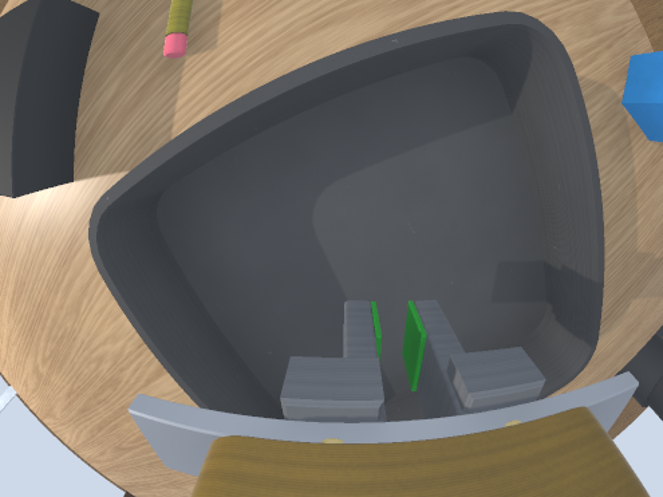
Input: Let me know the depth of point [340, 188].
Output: Close to 122 millimetres.
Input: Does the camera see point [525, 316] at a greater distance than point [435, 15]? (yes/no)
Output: yes
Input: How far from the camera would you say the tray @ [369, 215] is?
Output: Roughly 125 millimetres.
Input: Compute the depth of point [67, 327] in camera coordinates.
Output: Approximately 157 millimetres.
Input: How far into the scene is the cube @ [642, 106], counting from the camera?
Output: Somewhere near 85 millimetres.
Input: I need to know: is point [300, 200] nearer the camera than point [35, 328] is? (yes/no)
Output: yes
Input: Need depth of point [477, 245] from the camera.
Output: I'd say 129 millimetres.
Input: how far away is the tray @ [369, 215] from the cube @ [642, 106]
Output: ~180 millimetres
